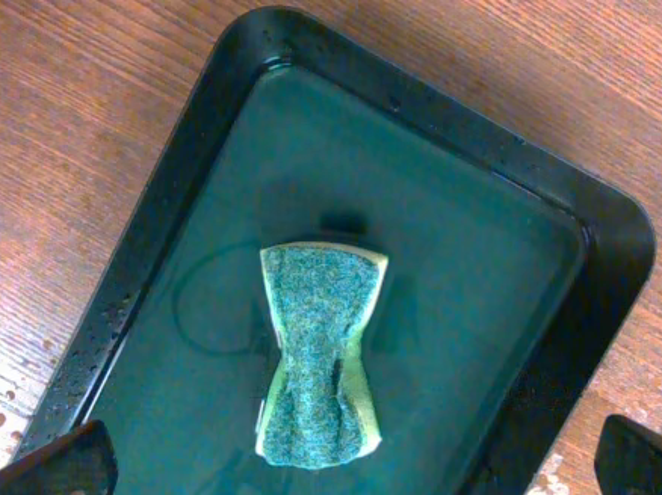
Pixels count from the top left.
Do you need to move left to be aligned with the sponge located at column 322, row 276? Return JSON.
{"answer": true}
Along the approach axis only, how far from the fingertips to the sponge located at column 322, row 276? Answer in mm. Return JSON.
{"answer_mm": 108}
